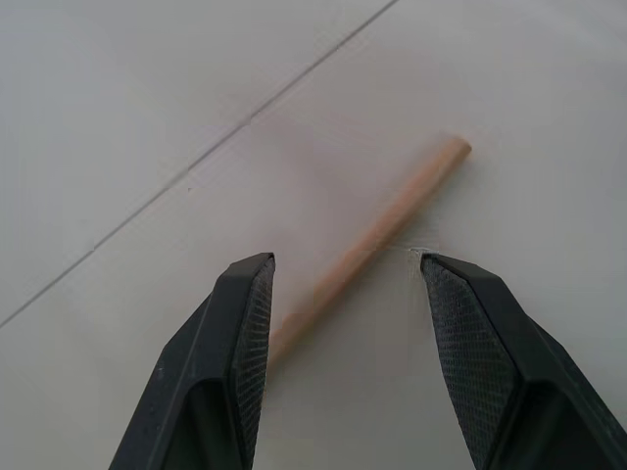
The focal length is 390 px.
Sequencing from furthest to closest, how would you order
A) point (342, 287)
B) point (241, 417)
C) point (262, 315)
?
1. point (342, 287)
2. point (262, 315)
3. point (241, 417)

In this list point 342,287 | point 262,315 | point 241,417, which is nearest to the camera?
point 241,417

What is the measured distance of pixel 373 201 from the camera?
11.8 centimetres

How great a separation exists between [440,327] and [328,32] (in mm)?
113

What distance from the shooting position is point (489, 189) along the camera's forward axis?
111mm

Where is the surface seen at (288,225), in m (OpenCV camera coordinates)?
(-0.008, -0.004, 0.122)

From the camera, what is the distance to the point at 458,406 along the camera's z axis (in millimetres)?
76

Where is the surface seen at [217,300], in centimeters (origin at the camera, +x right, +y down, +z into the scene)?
(-1.7, 1.1, 7.0)

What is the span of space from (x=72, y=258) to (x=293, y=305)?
8.7 centimetres

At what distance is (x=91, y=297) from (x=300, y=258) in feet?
0.25

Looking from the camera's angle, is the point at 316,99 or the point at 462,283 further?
the point at 316,99

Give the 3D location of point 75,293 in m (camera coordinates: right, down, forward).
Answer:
(-0.084, 0.020, 0.136)

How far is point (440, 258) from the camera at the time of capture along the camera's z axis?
0.338 ft

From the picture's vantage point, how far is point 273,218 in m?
0.12

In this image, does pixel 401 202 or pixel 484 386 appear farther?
pixel 401 202

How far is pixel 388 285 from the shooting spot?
109 mm

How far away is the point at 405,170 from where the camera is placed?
0.389 ft

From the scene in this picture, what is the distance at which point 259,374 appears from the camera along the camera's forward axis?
75 millimetres

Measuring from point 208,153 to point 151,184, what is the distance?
0.02 meters

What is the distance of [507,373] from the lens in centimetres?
6.1

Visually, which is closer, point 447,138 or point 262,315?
point 262,315

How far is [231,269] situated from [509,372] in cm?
5.7

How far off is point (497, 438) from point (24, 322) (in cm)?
15.4
